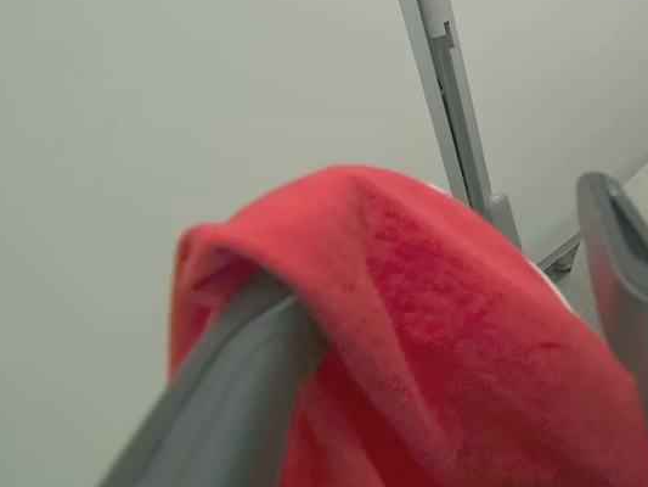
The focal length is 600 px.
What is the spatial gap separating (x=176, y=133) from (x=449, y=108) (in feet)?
1.111

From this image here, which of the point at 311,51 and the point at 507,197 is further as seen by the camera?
the point at 507,197

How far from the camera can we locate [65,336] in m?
0.595

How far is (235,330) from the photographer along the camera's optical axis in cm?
8.8

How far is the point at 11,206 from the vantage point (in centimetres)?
54.4

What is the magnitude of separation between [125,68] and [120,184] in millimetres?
101

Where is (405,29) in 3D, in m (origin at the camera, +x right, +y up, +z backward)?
(0.091, 0.249, -0.675)

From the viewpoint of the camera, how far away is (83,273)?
1.923ft

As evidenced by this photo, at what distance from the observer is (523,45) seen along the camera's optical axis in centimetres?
77.7

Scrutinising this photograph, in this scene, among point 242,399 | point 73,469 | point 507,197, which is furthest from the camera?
point 507,197

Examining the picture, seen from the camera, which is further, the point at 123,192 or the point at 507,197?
the point at 507,197

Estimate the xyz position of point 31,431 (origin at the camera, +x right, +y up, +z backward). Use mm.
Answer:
(-241, -156, -605)

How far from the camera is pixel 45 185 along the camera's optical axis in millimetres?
550

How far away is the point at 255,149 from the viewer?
0.629 metres

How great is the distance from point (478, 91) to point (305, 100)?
255mm

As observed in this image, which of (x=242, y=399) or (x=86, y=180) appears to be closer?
(x=242, y=399)

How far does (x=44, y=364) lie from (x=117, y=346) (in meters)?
0.057

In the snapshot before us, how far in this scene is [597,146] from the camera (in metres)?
0.929

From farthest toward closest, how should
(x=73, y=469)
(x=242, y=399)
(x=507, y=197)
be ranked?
1. (x=507, y=197)
2. (x=73, y=469)
3. (x=242, y=399)

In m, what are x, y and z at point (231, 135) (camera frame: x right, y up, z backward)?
(-0.088, 0.106, -0.613)

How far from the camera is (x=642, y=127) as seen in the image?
3.243 ft

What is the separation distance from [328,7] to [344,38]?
0.120ft

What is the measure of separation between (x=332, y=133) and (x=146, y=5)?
0.223m
